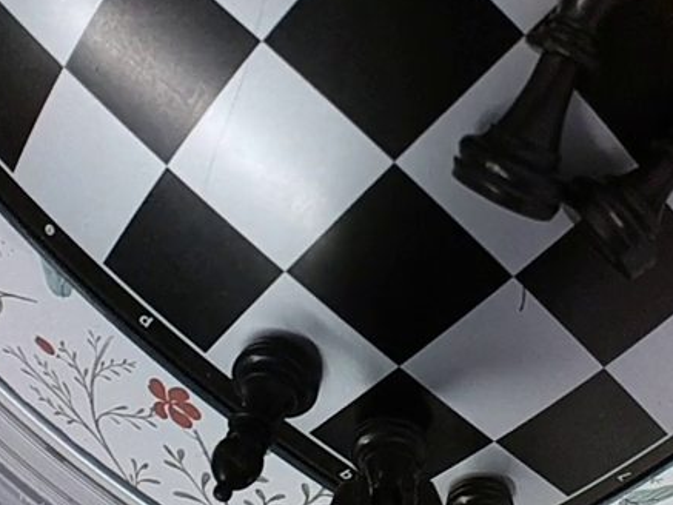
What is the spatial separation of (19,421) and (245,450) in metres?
0.148

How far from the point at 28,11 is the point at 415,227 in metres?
0.092

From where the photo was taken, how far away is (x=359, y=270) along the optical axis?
0.331 ft

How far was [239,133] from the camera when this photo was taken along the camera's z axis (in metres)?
0.094

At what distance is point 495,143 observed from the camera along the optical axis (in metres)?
0.073

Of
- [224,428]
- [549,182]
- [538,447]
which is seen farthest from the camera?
[224,428]

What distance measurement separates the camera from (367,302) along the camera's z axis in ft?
0.341

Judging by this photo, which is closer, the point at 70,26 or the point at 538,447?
the point at 70,26

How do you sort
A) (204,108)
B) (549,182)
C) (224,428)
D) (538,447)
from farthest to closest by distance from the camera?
(224,428) → (538,447) → (204,108) → (549,182)

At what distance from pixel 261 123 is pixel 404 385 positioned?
6.2 centimetres

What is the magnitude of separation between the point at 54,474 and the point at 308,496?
11.8 cm

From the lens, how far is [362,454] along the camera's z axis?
0.362ft

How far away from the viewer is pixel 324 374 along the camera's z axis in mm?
114

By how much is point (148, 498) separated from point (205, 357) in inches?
4.10

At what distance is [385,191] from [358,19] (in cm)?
3.1

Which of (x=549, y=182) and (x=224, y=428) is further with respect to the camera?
(x=224, y=428)

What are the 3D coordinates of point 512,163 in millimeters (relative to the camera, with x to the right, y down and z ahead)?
(25, -12, 71)

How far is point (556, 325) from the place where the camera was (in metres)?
0.098

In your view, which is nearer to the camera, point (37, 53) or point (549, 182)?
point (549, 182)

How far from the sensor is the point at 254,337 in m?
0.113

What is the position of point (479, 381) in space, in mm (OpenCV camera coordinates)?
(30, 28, 107)

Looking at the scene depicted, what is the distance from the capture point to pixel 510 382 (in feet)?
0.349

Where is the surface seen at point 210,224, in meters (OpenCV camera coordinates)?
(-0.025, -0.006, 0.103)
